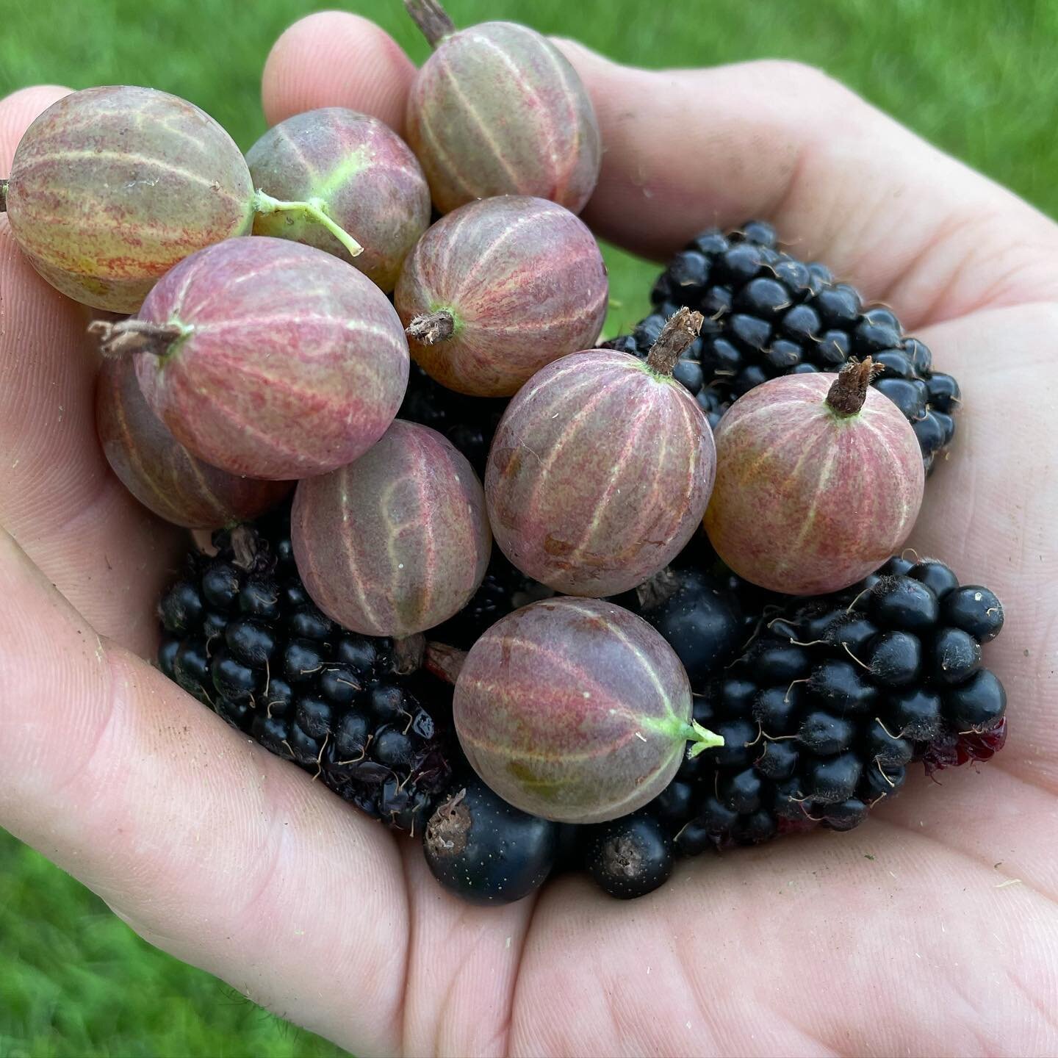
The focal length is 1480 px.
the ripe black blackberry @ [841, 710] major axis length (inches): 1.2
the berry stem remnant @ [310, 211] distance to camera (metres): 0.106
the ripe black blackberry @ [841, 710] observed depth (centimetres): 10.9
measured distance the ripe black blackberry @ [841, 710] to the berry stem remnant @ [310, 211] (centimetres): 5.3
